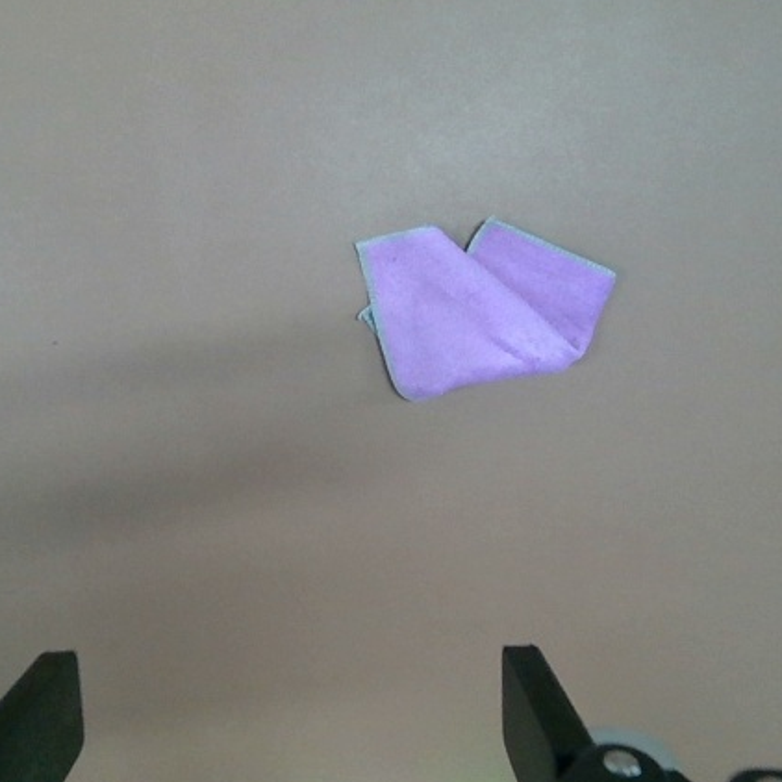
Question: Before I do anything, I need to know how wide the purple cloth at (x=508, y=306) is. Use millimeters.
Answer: ~116 mm

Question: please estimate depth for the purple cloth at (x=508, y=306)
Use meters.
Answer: ~0.562 m

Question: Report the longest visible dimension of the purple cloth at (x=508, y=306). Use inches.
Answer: ~7.8 in

